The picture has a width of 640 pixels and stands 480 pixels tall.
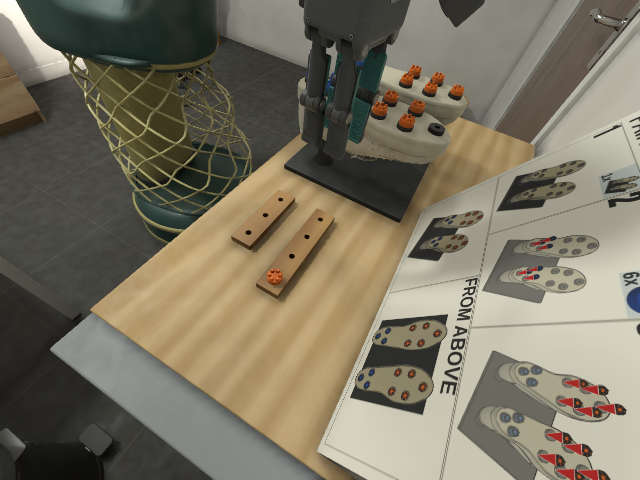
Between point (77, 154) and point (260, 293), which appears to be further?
point (77, 154)

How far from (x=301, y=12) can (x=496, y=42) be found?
62.08 inches

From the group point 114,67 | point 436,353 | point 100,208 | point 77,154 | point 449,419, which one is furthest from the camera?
point 77,154

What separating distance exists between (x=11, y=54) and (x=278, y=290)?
8.825 ft

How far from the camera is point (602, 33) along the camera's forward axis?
740 mm

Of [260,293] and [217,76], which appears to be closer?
[260,293]

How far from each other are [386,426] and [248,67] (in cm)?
296.5

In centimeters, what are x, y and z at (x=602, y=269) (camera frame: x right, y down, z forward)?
(21.6, 2.3, 21.2)

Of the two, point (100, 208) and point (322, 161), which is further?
point (100, 208)

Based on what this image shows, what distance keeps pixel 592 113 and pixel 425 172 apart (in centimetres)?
34.9

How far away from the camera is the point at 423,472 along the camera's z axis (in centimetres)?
19.9

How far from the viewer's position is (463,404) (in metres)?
0.21

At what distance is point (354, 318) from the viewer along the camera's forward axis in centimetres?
38.3

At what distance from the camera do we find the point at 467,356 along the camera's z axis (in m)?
0.24

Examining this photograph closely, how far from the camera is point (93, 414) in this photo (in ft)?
2.92

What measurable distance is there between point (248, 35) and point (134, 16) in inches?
101.35

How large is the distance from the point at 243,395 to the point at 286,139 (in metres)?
1.85

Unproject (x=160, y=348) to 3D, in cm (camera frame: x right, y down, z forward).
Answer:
(-18.9, 12.8, 32.8)

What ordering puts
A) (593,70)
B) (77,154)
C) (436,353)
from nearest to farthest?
(436,353), (593,70), (77,154)

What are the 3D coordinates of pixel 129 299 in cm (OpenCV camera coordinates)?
(-24.6, 7.7, 35.8)

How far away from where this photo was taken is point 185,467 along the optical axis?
0.84m

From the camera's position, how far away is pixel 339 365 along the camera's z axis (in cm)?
34.3

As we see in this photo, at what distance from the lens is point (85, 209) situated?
1360 millimetres
